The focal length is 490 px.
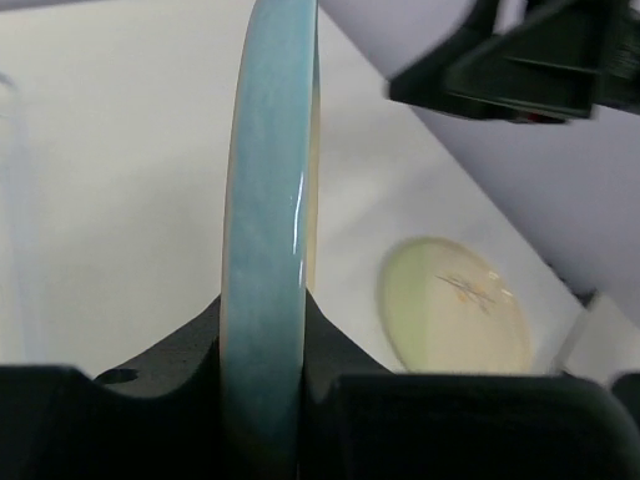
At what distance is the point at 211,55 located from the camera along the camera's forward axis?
2.006ft

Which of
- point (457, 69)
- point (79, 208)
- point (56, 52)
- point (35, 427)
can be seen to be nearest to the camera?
point (35, 427)

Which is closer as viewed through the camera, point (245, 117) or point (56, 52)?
point (245, 117)

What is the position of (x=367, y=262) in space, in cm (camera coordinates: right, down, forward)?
(5.3, 2.5, 56.6)

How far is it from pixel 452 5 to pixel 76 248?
60.4 centimetres

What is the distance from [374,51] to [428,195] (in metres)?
0.292

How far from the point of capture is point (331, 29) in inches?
30.33

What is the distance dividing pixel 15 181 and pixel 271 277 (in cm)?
43.4

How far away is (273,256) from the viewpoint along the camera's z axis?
8.1cm

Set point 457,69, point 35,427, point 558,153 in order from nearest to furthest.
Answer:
point 35,427 < point 457,69 < point 558,153

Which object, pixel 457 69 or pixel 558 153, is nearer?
pixel 457 69

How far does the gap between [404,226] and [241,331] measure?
558 mm

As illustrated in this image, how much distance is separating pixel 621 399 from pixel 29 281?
1.790 feet

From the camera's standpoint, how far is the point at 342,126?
0.664m

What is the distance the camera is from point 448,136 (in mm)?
796

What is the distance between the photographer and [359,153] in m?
0.653

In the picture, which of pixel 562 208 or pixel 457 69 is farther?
pixel 562 208

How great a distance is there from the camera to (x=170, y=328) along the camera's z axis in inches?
16.66

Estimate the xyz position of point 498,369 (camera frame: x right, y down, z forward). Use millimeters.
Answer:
(205, 149, 579)

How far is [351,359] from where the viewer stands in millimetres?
86

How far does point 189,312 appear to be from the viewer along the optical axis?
0.438 meters

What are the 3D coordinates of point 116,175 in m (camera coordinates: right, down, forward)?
(-0.201, -0.064, 0.468)

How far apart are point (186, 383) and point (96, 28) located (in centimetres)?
59.6
